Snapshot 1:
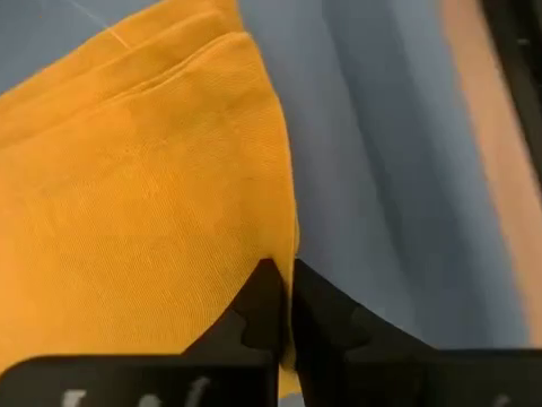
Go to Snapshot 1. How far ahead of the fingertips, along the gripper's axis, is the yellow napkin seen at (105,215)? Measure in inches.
The forward offset of the yellow napkin seen at (105,215) from the gripper's fingertips along the tool axis is 0.4 inches.
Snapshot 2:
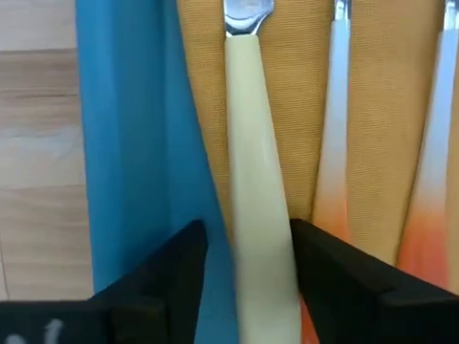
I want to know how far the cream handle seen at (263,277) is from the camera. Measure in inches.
The camera sees the cream handle seen at (263,277) at a depth of 3.5 inches.
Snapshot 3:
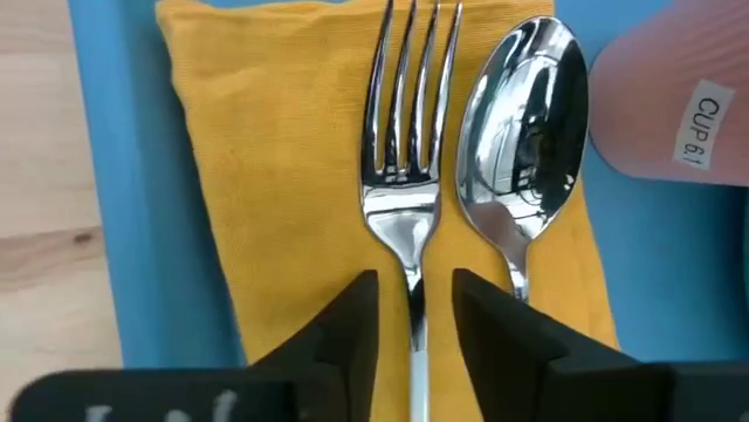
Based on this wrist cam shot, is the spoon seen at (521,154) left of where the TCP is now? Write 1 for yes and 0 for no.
0
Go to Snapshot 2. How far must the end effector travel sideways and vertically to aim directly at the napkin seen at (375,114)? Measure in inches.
The sideways and vertical offset from the gripper's axis to the napkin seen at (375,114) is 1.5 inches right and 1.6 inches up.
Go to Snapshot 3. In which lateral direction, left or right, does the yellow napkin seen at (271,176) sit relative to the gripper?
Relative to the end effector, the yellow napkin seen at (271,176) falls on the left.
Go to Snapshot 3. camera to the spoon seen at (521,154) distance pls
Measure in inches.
Along the camera's viewing axis, the spoon seen at (521,154) is 4.6 inches out.
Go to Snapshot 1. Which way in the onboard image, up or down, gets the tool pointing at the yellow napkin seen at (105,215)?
To point straight at the yellow napkin seen at (105,215), the robot's hand shifts in its camera picture up.
